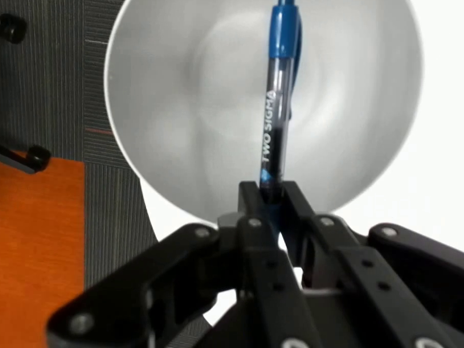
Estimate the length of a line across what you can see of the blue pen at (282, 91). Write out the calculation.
Physical size ≈ 1.0 cm
Edges: (266, 90), (292, 92)
Size in the image = sqrt((292 - 266)^2 + (92 - 90)^2) = 26 px
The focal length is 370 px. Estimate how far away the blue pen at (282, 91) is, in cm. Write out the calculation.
Depth = focal length * physical size / size in the image = 370 * 1.0 / 26 = 14.2 cm
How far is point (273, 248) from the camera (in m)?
0.105
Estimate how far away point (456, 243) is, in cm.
29.2
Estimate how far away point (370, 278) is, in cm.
9.2
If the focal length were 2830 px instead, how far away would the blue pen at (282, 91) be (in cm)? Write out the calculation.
Depth = focal length * physical size / size in the image = 2830 * 1.0 / 26 = 108.8 cm
